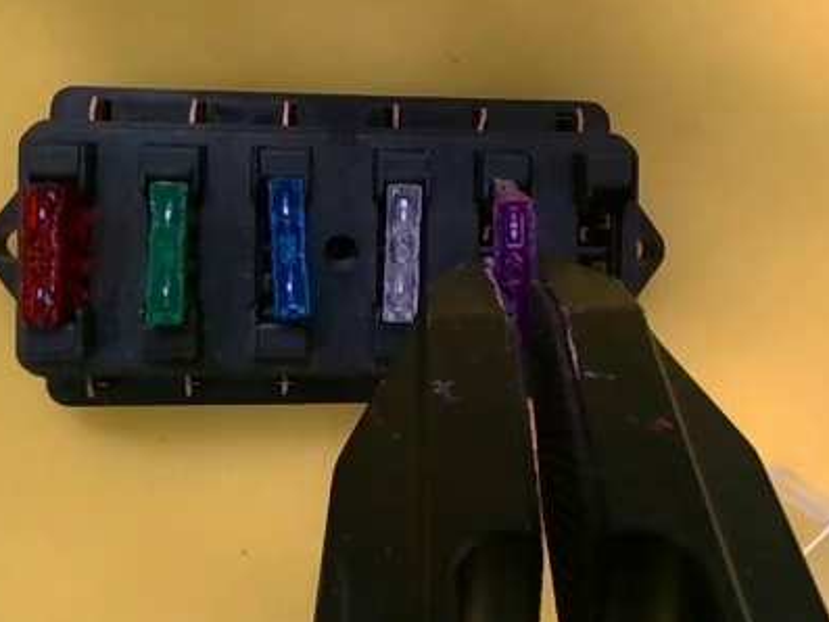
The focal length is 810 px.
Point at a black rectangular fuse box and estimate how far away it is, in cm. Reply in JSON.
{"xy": [191, 243], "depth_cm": 11.6}
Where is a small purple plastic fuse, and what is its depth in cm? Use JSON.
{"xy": [514, 211], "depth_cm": 10.6}
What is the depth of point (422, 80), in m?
0.15
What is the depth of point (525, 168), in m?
0.12
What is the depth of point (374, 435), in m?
0.07
